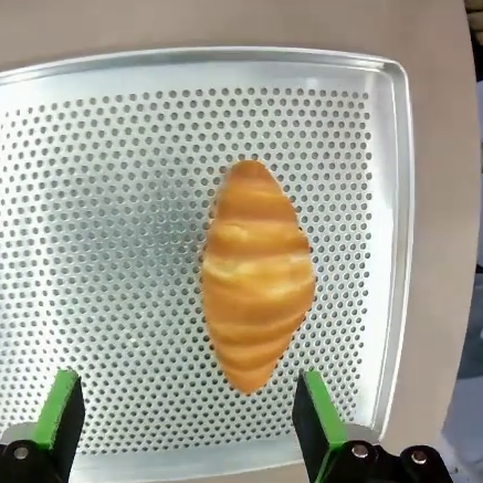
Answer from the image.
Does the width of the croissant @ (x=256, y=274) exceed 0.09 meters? nope
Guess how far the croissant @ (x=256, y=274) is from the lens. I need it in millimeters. It's 214 millimeters away.
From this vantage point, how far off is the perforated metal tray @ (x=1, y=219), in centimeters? Its depth is about 24.0 centimeters.
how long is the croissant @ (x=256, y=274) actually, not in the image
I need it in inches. Roughly 5.6 inches.
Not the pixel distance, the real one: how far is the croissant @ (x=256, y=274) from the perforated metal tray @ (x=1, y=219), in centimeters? Just about 16.5 centimeters.
